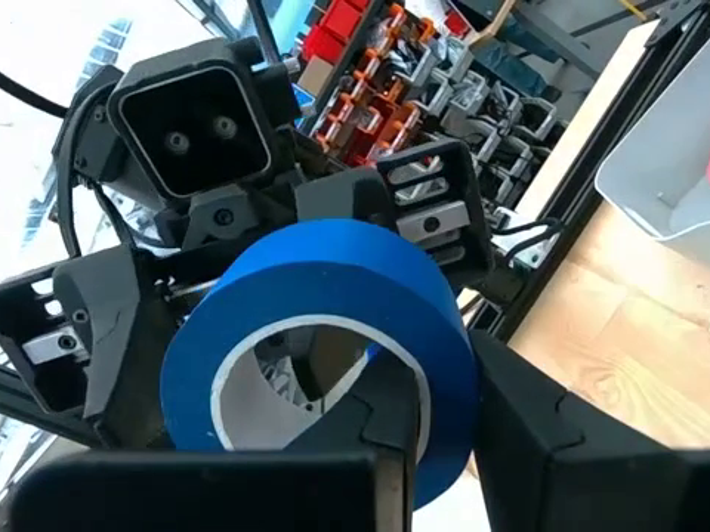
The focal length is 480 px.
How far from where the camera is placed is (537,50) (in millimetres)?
2210

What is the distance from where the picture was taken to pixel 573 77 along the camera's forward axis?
2257 mm

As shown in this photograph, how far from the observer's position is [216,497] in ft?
0.12

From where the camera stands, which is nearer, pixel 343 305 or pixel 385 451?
pixel 385 451

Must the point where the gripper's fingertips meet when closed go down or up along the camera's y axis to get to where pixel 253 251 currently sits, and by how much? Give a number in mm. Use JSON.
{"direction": "up", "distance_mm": 22}

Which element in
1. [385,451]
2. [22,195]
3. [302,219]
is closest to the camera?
[385,451]

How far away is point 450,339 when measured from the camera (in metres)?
0.08

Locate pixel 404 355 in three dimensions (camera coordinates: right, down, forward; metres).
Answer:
(0.009, 0.016, 0.086)

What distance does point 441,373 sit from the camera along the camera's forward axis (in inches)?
3.23

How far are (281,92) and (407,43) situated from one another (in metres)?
2.02

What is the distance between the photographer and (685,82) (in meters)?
0.35

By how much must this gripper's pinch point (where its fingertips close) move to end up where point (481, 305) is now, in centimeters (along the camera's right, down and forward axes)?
(14.0, 3.0, 48.0)

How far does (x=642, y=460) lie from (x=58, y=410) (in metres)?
0.21

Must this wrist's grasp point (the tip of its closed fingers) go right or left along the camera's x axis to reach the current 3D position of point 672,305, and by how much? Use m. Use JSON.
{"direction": "right", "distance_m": 0.229}

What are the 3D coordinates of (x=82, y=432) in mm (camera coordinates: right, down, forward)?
(-288, 176, 525)

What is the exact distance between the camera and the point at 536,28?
2.16 metres

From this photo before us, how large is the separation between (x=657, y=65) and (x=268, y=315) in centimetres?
60.5

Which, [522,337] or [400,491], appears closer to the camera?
[400,491]

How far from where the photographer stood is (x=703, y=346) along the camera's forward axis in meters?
0.32

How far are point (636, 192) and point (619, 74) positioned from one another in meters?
0.30

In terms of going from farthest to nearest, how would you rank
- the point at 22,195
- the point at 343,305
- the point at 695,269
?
the point at 22,195
the point at 695,269
the point at 343,305

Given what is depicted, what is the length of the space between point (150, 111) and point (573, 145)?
58.6cm

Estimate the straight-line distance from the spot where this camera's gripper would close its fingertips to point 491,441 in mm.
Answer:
30

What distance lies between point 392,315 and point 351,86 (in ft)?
7.03

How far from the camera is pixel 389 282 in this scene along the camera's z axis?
0.08 meters

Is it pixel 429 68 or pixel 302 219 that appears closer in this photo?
pixel 302 219

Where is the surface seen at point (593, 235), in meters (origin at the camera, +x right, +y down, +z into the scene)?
(0.254, -0.032, 0.490)
